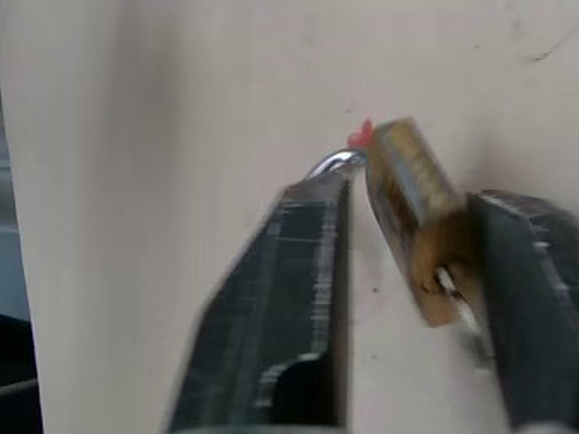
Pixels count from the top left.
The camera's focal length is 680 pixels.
Estimate the distance that separates the point at column 180, row 252 and the point at column 262, row 31. Give it in centimeters. Digits only. Answer: 6.3
What distance is there between the point at column 443, row 306 and the padlock located at column 417, row 216 (centimeters)? Digits only. Answer: 1.6
Which is nearer in depth, the point at column 262, row 31 or the padlock located at column 417, row 216? Answer: padlock located at column 417, row 216
The point at column 58, row 359 to the point at column 58, row 36, how far (centimeters)? Digits only. Answer: 12.5
I need to know which is nearer the camera, the point at column 443, row 306 or the point at column 58, row 36. Answer: point at column 443, row 306
What's the length of the vector from the point at column 315, row 81 to the point at column 429, row 306 (centimeters)? Digits only. Answer: 6.6
Let me know the depth of the point at column 180, row 252. Give it in centimeters. Digits only. Answer: 18.8
i need the depth for the point at column 429, row 306
Give it in centimeters. Digits only. Answer: 10.6
